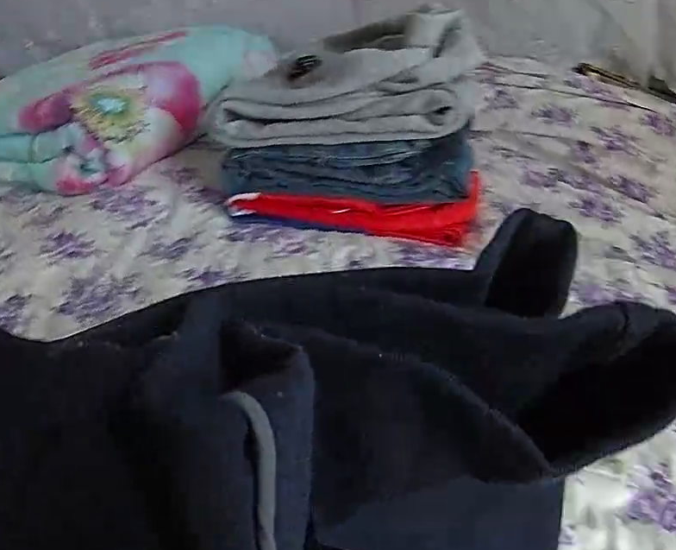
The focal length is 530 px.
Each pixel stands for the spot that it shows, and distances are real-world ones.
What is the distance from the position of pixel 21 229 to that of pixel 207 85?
0.314 m

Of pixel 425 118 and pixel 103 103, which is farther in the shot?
pixel 103 103

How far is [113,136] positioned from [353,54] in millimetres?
267

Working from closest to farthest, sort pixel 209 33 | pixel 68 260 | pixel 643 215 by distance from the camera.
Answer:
1. pixel 68 260
2. pixel 643 215
3. pixel 209 33

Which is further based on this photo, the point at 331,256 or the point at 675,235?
the point at 675,235

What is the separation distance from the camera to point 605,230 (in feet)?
1.704

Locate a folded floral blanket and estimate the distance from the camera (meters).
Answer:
(86, 116), 0.508 meters

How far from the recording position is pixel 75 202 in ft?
1.684

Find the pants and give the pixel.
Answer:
[34, 445]

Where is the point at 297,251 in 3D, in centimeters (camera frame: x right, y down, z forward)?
(-3.4, -2.0, 45.0)

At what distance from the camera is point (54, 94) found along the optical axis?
1.785 ft

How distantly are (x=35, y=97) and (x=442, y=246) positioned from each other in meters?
0.511

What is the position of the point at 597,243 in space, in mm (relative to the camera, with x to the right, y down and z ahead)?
(263, -41, 492)

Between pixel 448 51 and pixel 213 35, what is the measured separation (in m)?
0.459

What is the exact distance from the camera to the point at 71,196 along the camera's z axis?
1.757ft

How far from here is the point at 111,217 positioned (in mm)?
489

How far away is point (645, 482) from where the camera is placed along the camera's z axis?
25.9 cm

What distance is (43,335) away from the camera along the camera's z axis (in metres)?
0.347

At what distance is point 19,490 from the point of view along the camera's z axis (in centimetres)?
19.3
